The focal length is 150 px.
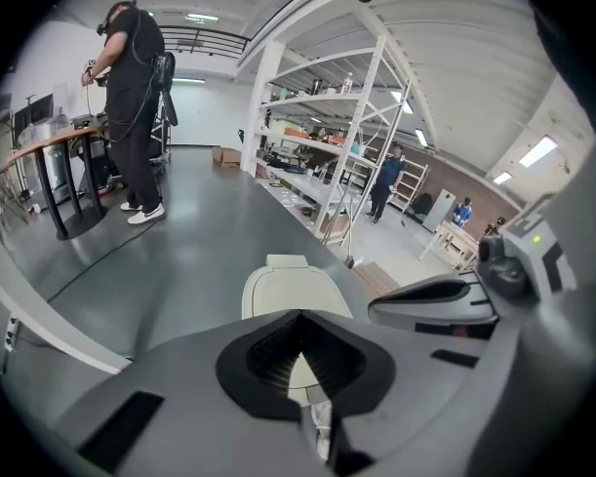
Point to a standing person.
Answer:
(131, 113)

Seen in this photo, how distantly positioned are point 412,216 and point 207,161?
6.895 m

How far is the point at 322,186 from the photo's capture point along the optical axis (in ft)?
5.226

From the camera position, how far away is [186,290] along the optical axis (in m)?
0.602

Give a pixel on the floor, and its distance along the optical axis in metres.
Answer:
(178, 269), 0.670 metres

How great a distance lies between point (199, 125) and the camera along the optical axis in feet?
11.160

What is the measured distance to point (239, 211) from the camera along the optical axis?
129.4 cm

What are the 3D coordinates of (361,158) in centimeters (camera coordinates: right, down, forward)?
(52.8, -67.7, 109.9)

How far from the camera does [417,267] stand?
2.015m

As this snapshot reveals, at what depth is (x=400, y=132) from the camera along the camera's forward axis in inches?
151.47

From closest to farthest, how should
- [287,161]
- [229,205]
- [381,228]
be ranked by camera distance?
1. [229,205]
2. [287,161]
3. [381,228]

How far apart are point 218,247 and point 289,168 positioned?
1505 mm

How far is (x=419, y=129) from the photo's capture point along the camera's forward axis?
276.9 cm

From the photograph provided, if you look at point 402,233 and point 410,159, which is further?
point 410,159

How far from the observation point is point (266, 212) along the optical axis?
55.43 inches

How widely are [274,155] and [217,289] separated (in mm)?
2227

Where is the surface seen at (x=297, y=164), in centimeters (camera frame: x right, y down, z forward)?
(-1.9, -116.4, 218.2)

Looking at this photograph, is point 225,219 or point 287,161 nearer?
point 225,219

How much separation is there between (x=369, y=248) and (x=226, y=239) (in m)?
1.896
